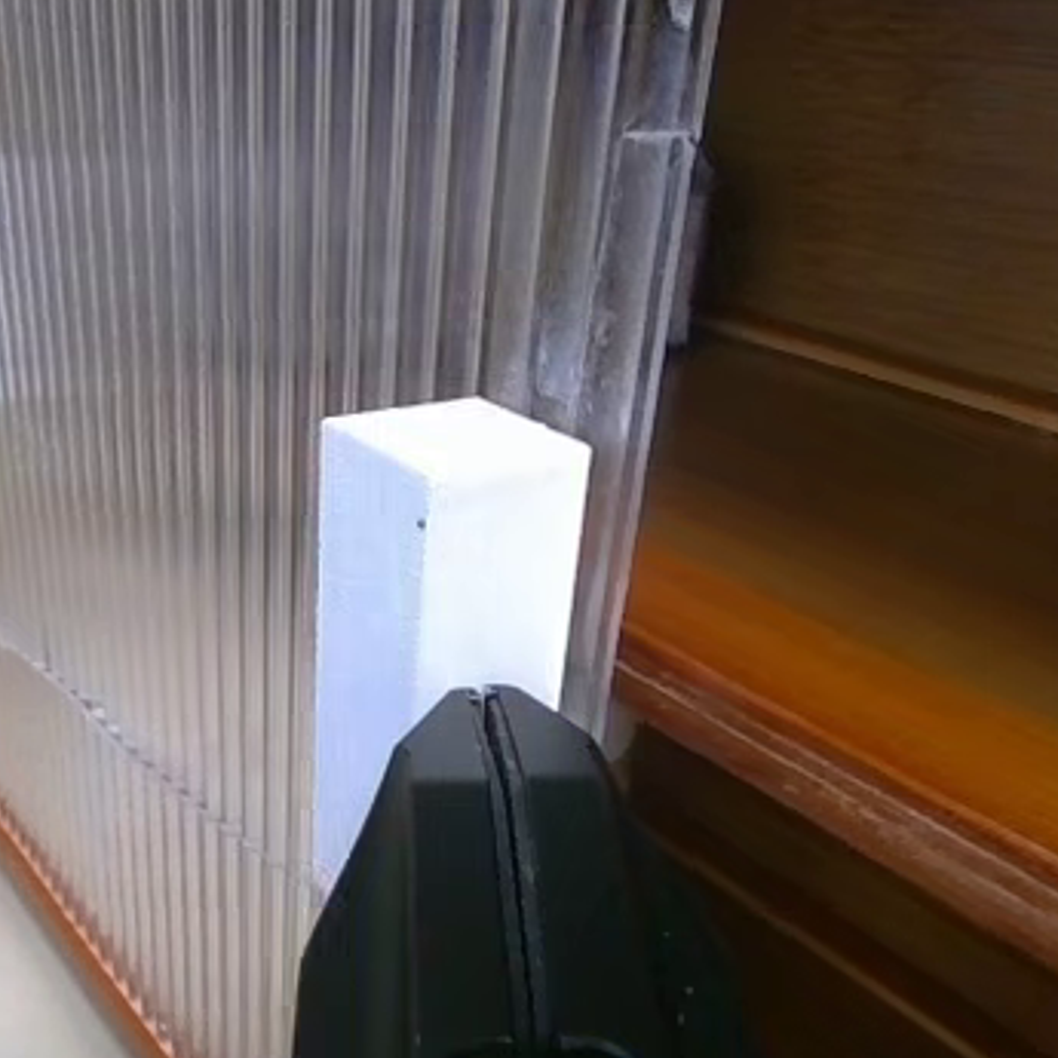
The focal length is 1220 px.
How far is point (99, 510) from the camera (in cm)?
19.9
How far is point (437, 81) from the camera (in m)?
0.113
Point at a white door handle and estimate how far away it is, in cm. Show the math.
Pixel: (446, 617)
Endpoints: (318, 644), (566, 651)
Size in pixels = sqrt((566 - 318)^2 + (651 - 644)^2) = 248 px
True size: about 2.3 cm
Depth = focal length * true size / size in pixels = 1220 * 2.3 / 248 = 11.3 cm
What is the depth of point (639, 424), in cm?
10.9
